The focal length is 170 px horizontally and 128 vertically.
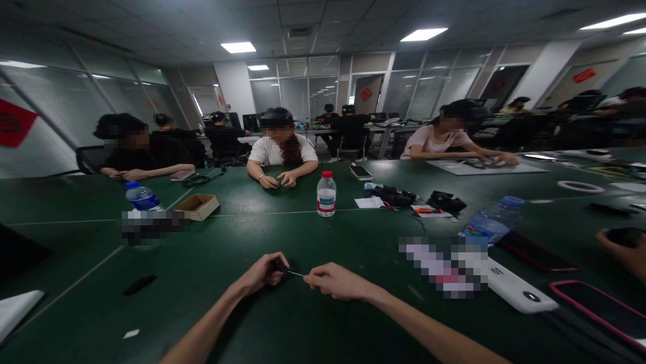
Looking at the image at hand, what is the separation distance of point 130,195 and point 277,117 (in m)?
0.79

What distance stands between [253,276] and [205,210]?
1.390 ft

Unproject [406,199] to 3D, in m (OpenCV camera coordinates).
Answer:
(0.313, 0.088, 0.700)

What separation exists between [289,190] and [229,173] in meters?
0.48

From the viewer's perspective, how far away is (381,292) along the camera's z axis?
0.987 ft

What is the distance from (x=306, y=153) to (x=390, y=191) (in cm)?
58.3

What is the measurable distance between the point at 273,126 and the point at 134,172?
3.425 feet

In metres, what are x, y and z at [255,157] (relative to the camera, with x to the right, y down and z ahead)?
(-0.453, -0.221, 1.053)

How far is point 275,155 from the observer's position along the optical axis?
3.661 feet

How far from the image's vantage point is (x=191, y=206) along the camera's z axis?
0.66 meters

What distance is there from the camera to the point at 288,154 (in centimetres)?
106.9

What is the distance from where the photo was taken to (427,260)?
45.1cm

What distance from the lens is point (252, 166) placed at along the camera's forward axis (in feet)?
3.24

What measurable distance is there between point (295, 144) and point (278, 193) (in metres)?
0.46

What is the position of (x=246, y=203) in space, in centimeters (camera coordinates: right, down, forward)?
(-34.3, 13.0, 70.0)

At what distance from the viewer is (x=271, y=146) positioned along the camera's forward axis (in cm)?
109.8

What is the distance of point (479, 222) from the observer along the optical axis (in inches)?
20.51

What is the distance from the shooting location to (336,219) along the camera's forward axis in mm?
616
